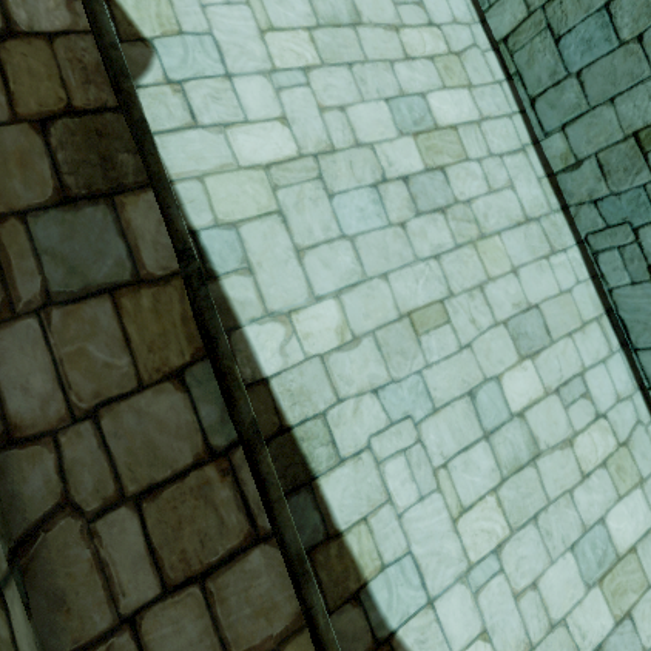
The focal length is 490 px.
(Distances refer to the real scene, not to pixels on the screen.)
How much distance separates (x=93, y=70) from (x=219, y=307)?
1.42m

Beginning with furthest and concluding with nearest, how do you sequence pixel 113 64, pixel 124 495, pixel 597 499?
pixel 597 499, pixel 113 64, pixel 124 495

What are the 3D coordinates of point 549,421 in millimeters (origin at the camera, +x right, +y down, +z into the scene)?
(1727, 720, 4056)

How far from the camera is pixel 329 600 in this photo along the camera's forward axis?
301cm

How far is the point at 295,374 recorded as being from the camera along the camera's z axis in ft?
10.2

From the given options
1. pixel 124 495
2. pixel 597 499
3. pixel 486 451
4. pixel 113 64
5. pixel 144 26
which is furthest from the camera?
pixel 597 499

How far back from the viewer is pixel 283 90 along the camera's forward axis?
337cm

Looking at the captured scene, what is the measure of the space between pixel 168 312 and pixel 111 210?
51 cm

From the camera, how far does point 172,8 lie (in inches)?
120

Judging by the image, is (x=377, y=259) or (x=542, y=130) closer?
(x=377, y=259)

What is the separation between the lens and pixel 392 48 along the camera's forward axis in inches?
155

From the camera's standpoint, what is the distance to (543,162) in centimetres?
458

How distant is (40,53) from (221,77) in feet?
4.56

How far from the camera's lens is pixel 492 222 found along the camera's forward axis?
13.6 ft

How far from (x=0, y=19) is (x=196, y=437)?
199 cm

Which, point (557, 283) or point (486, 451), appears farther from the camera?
point (557, 283)

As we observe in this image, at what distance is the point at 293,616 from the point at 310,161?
265cm

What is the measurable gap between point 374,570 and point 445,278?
2.02 metres

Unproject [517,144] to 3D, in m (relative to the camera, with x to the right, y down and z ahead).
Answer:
(1.74, -1.67, 4.46)

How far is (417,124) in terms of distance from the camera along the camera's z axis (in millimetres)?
3918

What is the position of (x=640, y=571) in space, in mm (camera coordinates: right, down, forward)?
(2431, 1875, 4235)

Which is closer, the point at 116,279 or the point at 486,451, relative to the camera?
the point at 116,279

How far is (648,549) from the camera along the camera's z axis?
4.32 m
